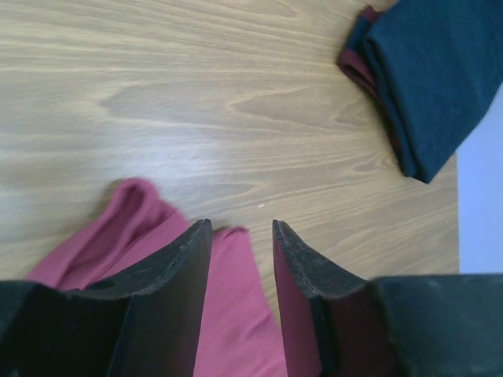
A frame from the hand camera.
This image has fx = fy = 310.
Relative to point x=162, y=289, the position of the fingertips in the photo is higher.
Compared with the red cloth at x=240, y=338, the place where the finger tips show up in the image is higher.
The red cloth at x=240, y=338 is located 0.170 meters from the end effector's fingertips.
